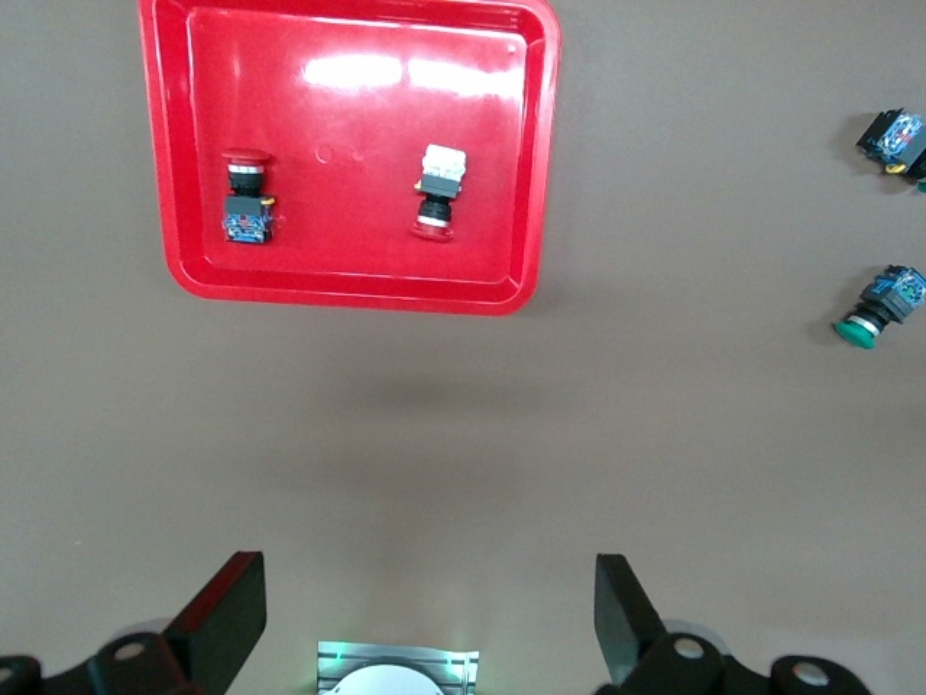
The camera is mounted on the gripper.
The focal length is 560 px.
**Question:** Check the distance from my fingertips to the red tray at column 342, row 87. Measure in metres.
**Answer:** About 0.440 m straight-line.

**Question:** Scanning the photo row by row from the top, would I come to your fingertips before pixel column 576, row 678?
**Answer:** Yes.

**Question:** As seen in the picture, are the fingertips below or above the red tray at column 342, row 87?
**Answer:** In the picture, the fingertips are below the red tray at column 342, row 87.

